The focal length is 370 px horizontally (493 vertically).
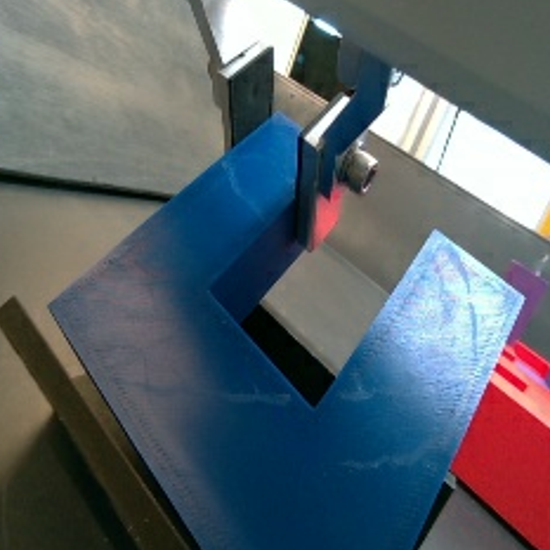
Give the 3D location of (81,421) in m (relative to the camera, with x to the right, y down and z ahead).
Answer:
(-0.045, 0.026, 0.084)

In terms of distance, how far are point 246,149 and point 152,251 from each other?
1.87 inches

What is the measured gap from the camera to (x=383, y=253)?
0.540 meters

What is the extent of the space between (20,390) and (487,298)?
0.158m

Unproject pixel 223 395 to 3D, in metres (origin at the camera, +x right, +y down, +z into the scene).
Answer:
(-0.013, 0.023, 0.093)

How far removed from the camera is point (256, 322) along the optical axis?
0.150 metres

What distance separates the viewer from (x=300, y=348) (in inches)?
5.61

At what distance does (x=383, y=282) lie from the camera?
1.762 ft

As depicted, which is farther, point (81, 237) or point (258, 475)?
point (81, 237)

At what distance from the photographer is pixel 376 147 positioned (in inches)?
21.79

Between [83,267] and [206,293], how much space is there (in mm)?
131

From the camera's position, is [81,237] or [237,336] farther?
[81,237]

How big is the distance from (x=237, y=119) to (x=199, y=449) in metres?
0.090

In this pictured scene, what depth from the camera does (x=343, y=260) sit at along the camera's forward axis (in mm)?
548

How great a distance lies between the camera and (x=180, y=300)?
0.105 metres

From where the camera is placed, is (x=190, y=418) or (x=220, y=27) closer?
(x=190, y=418)

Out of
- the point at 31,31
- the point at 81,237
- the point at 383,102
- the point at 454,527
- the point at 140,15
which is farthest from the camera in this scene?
the point at 140,15

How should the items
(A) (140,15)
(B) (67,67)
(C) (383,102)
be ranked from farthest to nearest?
(A) (140,15) → (B) (67,67) → (C) (383,102)

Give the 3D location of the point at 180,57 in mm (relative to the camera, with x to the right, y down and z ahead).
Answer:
(-107, -185, 411)

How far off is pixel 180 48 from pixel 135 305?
14.85 inches

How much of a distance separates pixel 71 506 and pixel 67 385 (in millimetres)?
40

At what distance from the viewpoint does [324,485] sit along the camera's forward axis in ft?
0.274

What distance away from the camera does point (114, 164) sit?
298 mm
